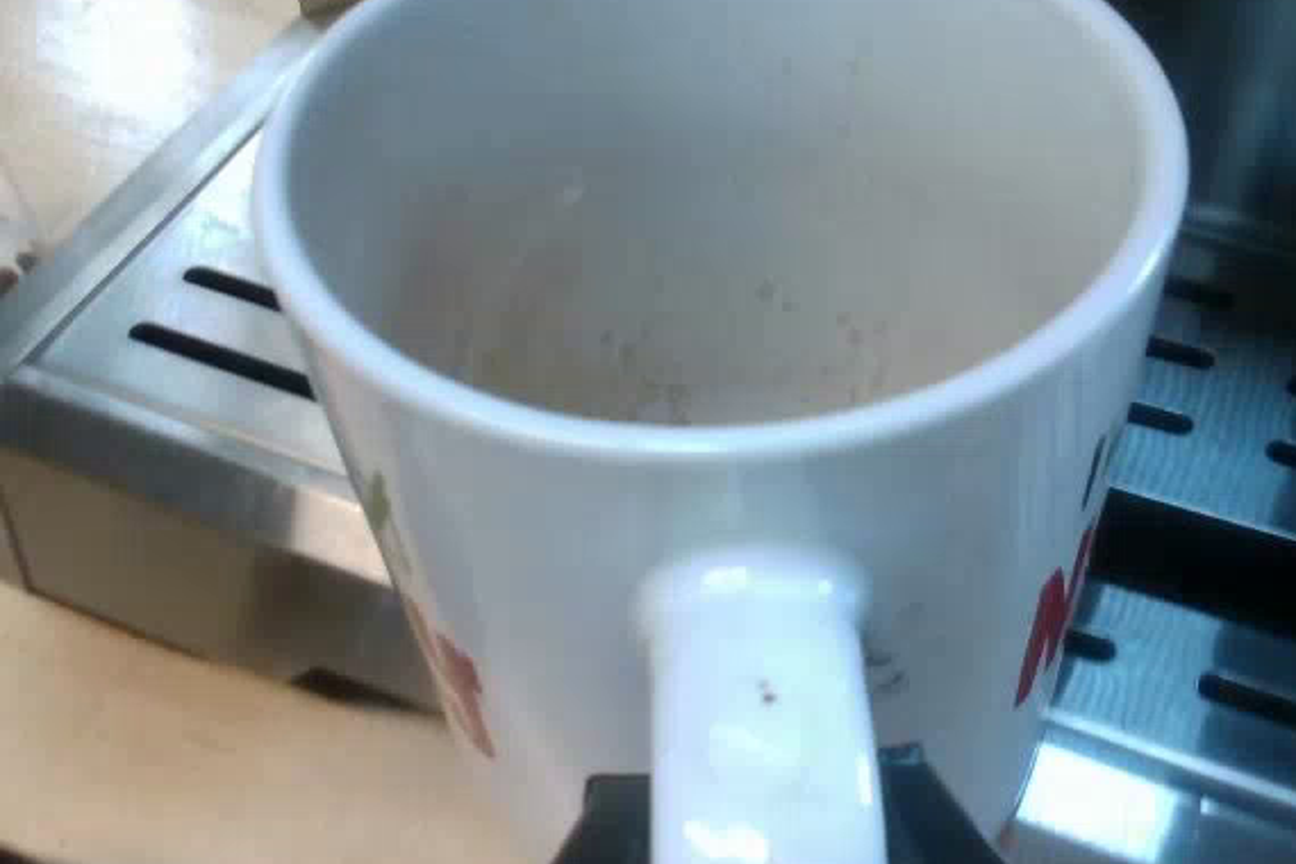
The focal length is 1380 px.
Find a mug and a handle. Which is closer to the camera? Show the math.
Mug: pixel (719, 312), depth ≈ 18.5 cm
Handle: pixel (765, 769), depth ≈ 9.8 cm
Compare the depths: 9.8 < 18.5
Closer to the camera: handle
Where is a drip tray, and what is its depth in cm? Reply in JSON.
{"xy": [1235, 824], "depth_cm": 19.0}
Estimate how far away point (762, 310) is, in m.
0.185
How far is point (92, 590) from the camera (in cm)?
25.7
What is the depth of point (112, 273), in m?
0.256
